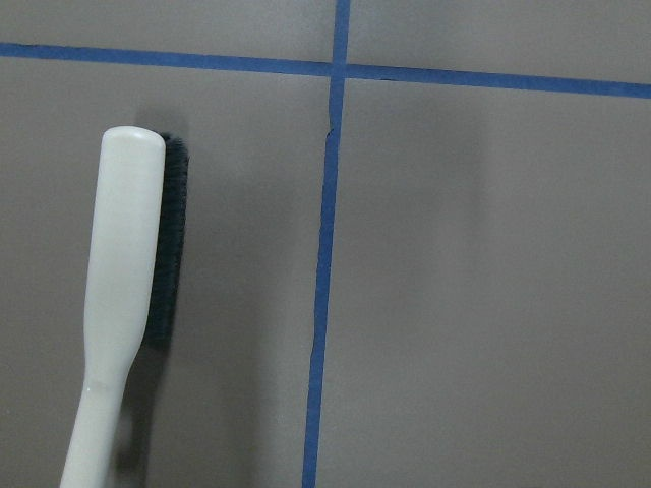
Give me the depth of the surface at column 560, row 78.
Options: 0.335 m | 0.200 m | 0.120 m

0.335 m

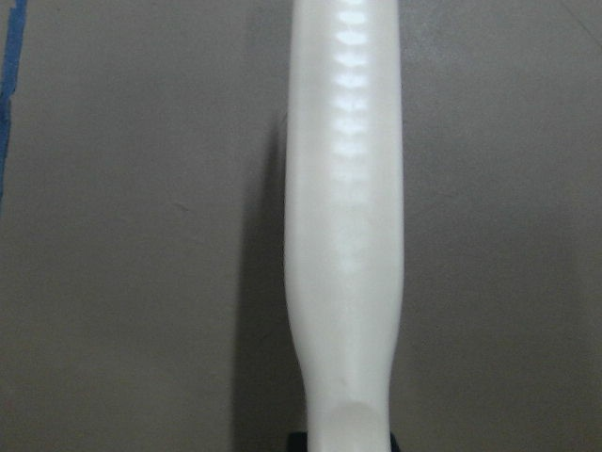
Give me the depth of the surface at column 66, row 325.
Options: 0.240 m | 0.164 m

0.240 m

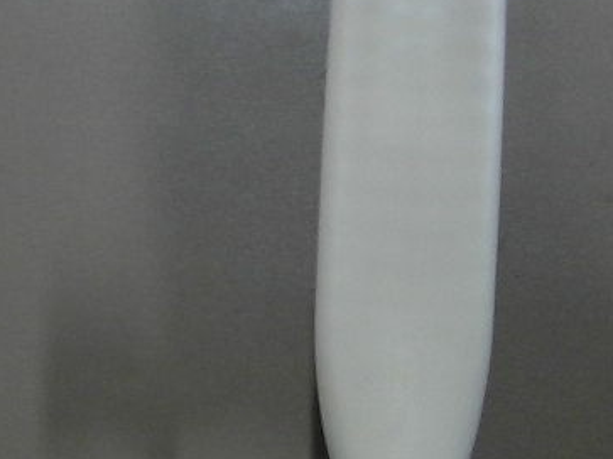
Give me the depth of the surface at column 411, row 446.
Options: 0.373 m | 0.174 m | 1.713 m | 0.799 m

0.174 m

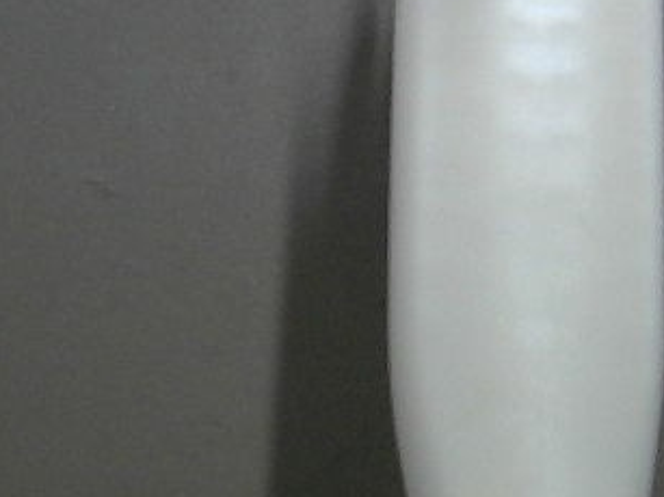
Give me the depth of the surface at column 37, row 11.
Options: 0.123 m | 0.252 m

0.252 m

